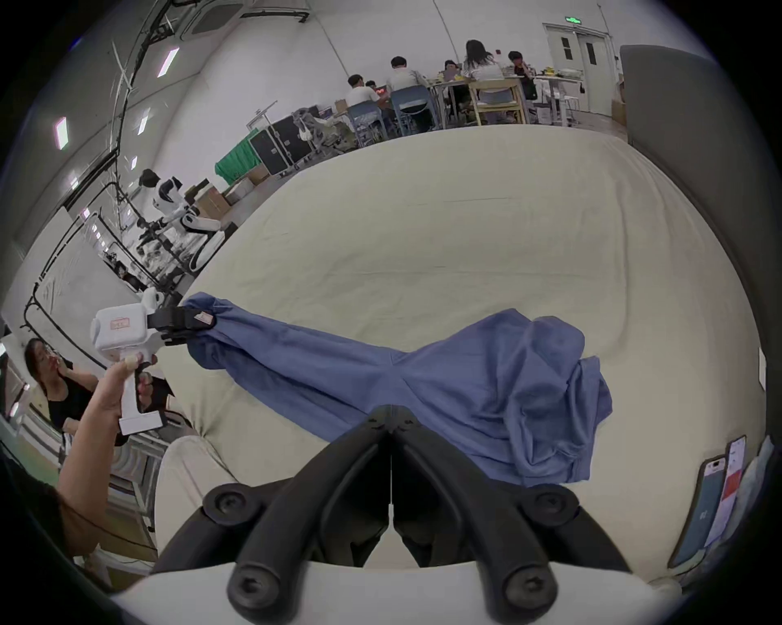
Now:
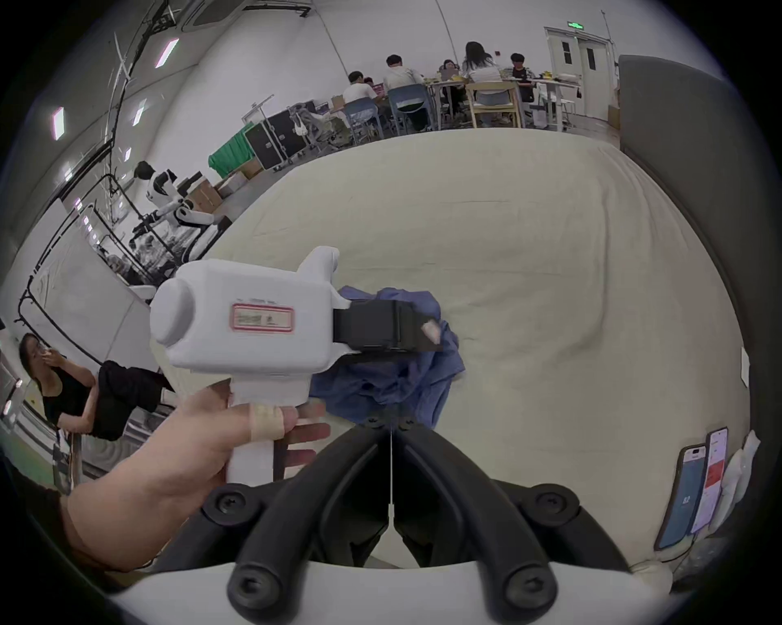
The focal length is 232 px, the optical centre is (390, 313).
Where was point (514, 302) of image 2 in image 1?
[533, 306]
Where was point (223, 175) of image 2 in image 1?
[230, 182]
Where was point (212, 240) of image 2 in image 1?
[219, 246]
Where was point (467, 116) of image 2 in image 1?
[471, 117]
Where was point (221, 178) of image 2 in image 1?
[229, 185]
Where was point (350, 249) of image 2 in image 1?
[354, 252]
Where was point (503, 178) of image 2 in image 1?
[513, 173]
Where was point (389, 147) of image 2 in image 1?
[392, 148]
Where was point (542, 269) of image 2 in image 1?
[561, 269]
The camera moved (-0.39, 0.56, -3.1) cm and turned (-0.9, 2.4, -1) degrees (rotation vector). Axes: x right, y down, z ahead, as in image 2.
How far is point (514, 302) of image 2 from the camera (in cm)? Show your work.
In image 1: (533, 306)
Lens distortion: too large to triangulate
Estimated depth: about 30.9 cm
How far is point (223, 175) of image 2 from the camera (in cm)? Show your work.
In image 1: (230, 182)
Lens distortion: too large to triangulate
Estimated depth: about 591.8 cm
